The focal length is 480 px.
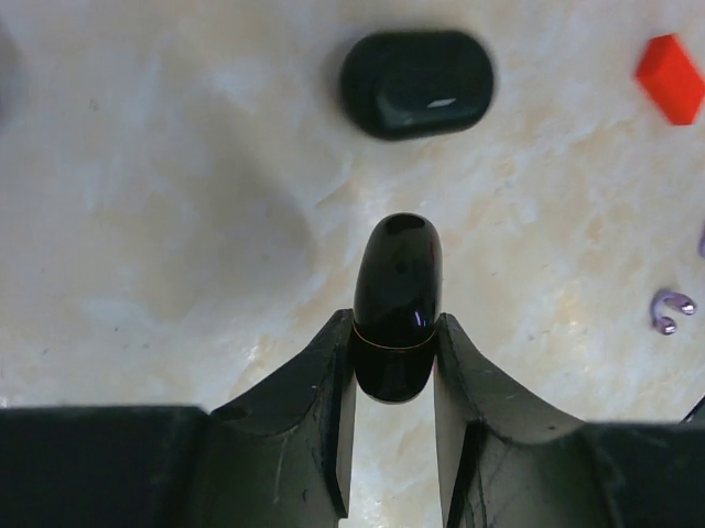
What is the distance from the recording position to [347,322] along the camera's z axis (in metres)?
0.130

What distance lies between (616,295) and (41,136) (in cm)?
29.6

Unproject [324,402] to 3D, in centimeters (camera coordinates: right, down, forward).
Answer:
(-0.5, 2.4, 8.2)

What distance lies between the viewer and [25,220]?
151mm

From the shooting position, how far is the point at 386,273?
0.125 meters

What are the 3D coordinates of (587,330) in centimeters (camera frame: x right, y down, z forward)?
(14.4, 4.1, 27.9)

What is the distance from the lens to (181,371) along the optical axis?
181 millimetres

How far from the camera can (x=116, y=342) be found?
16.9 cm

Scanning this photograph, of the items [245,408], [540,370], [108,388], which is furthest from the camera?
[540,370]

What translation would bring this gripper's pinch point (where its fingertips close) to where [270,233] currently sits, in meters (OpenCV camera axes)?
(-0.044, -0.031, 0.035)

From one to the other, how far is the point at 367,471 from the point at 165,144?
169mm

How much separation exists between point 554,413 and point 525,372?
0.204 metres

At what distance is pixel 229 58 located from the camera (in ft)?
0.540

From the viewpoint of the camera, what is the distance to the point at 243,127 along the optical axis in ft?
0.563

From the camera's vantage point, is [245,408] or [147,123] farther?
[147,123]

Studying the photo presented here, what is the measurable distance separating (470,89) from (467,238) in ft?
0.234

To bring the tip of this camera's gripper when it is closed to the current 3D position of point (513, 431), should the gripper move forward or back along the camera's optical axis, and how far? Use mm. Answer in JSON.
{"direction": "back", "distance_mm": 89}

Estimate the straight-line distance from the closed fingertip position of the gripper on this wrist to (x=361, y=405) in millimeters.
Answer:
84

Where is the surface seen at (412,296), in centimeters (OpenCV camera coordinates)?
(1.6, 0.8, 12.3)

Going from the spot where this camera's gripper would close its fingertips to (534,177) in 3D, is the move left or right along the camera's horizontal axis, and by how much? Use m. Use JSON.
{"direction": "right", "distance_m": 0.080}

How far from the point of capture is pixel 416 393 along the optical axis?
12.7 centimetres

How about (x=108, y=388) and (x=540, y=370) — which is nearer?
(x=108, y=388)

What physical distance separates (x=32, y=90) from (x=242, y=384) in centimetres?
11.9

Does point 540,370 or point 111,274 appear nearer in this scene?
point 111,274

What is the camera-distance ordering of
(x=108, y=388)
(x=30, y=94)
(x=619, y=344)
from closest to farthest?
(x=30, y=94), (x=108, y=388), (x=619, y=344)

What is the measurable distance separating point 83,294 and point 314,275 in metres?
0.080

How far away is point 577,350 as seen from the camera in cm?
27.9
